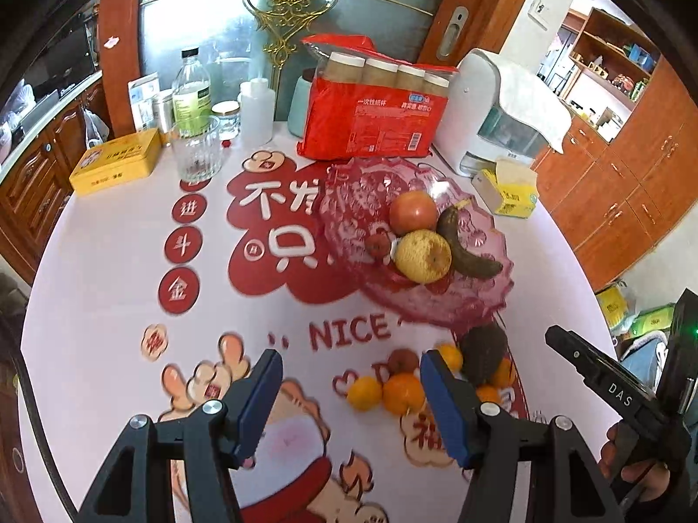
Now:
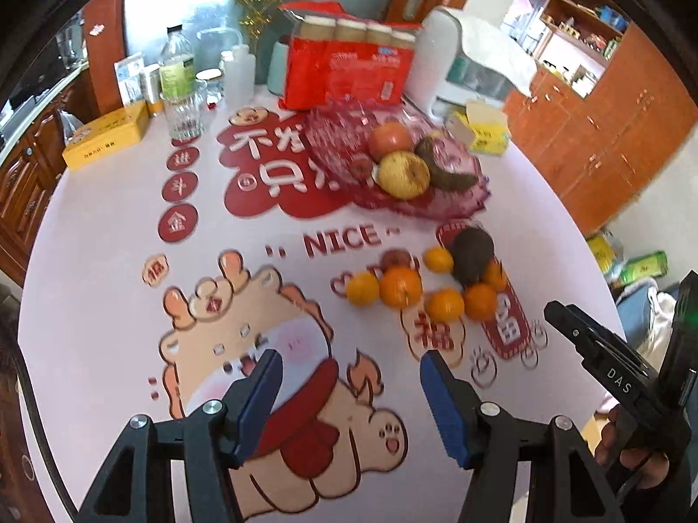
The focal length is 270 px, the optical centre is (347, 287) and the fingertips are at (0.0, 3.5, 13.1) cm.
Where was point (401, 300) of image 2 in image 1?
[402, 410]
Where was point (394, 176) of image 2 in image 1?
[413, 261]
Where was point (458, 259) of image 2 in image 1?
[469, 360]
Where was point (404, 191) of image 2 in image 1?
[423, 277]
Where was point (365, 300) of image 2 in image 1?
[365, 405]
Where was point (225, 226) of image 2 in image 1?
[227, 303]
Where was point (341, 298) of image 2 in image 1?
[341, 398]
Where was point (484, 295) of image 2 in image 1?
[489, 393]
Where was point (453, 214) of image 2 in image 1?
[471, 309]
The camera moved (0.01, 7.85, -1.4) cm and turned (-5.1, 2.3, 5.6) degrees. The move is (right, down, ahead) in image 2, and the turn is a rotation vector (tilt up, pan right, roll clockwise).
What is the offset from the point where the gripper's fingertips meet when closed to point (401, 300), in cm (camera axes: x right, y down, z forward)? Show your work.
Same point in image 1: (402, 410)
Lens distortion: too large to triangulate
Depth by eye ≈ 26.2 cm
Right of the camera = (x - centre x) · depth / focal length = (401 - 347) · 26.2 / 270 = 5.2 cm
Down from the camera = (y - centre y) · depth / focal length = (300 - 287) · 26.2 / 270 = 1.3 cm
From the fingertips = (right, down, depth) - fingertips = (5.2, 1.3, 26.2) - (0.0, 3.5, 13.1) = (5.2, -2.2, 13.1) cm
Between the fingers? no
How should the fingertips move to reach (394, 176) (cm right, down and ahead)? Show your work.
Same point in image 1: (413, 261)
Lens distortion: too large to triangulate
Depth by eye ≈ 32.2 cm
Right of the camera ≈ 6.0 cm
Down from the camera ≈ -14.1 cm
From the fingertips = (right, down, depth) - fingertips = (6.0, -14.1, 32.2) - (0.0, 3.5, 13.1) = (6.0, -17.6, 19.1) cm
Between the fingers? no
